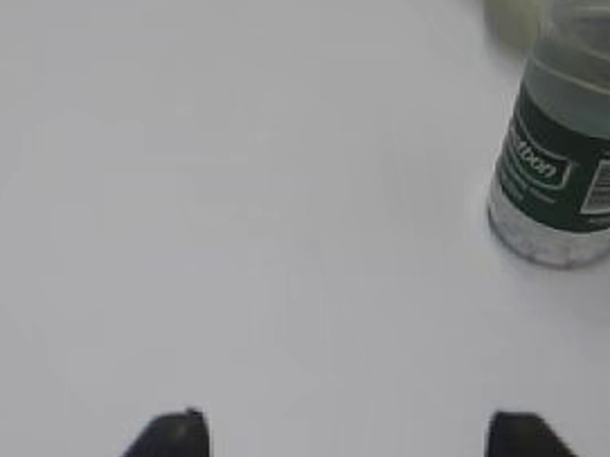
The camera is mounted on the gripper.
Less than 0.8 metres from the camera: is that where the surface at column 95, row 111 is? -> Yes.
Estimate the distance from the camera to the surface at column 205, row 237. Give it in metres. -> 0.458
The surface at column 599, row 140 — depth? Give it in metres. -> 0.399
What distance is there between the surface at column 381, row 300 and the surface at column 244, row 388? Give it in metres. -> 0.069
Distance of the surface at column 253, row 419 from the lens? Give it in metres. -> 0.404
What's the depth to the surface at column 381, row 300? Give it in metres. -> 0.444
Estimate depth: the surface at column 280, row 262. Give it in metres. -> 0.453
